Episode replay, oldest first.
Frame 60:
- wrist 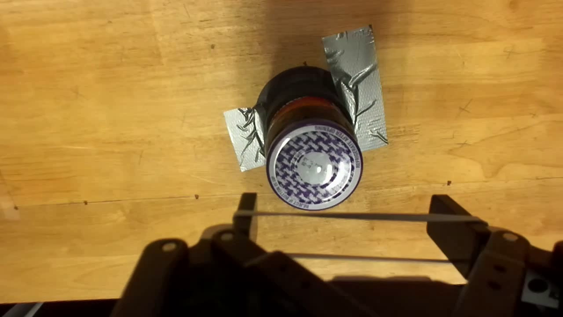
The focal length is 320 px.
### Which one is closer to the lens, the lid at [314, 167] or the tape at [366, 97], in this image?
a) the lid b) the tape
a) the lid

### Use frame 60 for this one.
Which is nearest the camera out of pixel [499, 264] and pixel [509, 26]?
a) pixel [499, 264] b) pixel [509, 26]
a) pixel [499, 264]

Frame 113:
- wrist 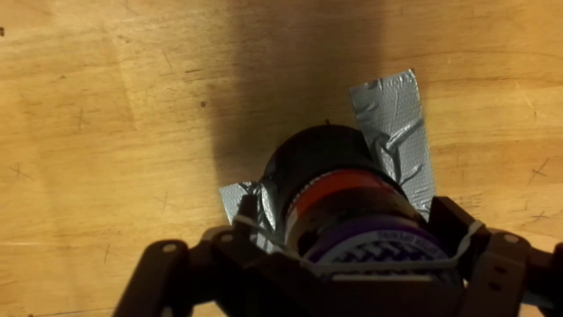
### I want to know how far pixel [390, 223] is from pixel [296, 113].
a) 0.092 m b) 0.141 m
b) 0.141 m

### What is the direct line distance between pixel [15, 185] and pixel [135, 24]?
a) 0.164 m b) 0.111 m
a) 0.164 m

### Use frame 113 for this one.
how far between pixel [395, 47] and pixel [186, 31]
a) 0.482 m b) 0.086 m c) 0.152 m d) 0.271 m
c) 0.152 m

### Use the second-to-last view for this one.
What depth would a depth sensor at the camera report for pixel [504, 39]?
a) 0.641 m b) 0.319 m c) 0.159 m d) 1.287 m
b) 0.319 m

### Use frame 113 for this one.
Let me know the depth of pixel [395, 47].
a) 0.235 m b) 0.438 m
a) 0.235 m

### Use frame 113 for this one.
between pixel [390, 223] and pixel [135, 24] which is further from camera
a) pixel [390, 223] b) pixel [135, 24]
b) pixel [135, 24]

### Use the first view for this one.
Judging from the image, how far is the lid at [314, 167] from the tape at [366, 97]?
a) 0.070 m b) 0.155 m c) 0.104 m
b) 0.155 m

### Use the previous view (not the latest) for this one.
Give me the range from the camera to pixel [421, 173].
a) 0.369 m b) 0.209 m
a) 0.369 m

